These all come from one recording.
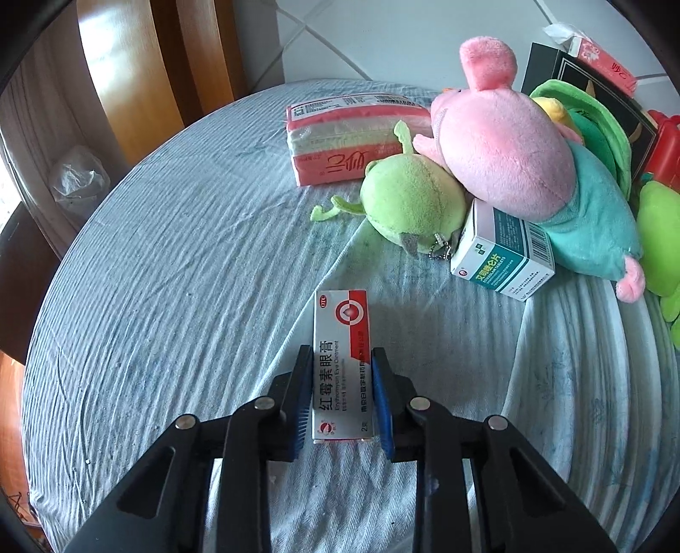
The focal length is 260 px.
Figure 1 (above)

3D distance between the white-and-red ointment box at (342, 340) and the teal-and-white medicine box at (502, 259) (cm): 9.8
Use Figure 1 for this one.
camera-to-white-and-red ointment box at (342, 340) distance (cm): 11.3
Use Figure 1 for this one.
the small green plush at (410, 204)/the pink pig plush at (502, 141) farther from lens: small green plush
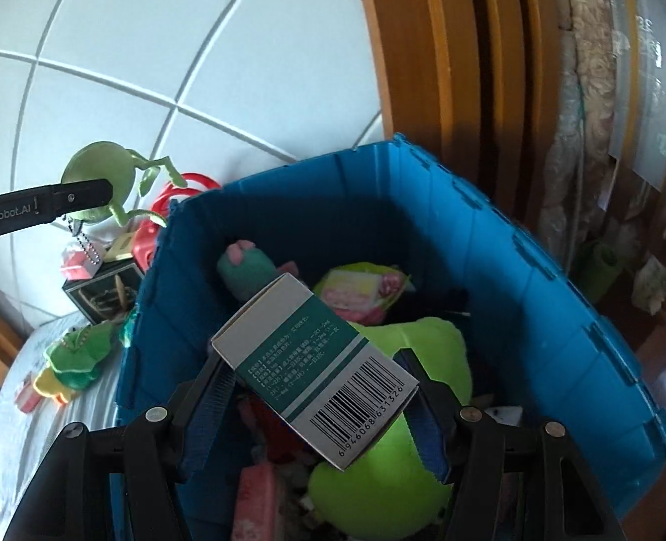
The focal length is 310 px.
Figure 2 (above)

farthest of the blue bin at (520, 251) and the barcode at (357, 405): blue bin
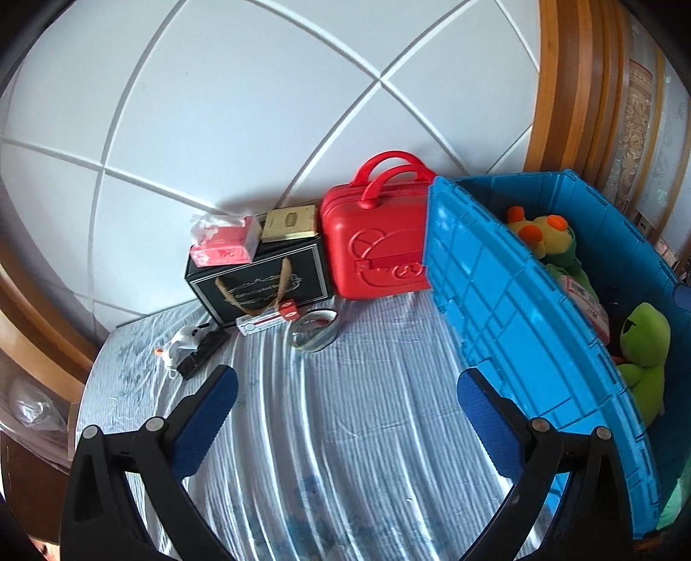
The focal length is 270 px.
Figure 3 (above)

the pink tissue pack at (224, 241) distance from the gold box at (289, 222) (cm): 13.8
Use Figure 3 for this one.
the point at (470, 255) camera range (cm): 32.8
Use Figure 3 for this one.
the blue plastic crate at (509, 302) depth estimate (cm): 26.6
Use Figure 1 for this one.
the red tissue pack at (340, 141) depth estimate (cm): 16.9
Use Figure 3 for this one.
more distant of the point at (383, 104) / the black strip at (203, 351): black strip at (203, 351)
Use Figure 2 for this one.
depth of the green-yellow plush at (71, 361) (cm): 51.2
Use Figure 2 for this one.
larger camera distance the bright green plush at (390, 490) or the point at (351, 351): bright green plush at (390, 490)
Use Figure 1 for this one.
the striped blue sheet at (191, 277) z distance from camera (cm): 16.0
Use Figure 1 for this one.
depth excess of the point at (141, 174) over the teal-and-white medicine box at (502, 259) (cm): 12.8
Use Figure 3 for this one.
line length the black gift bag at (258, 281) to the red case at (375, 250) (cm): 23.8
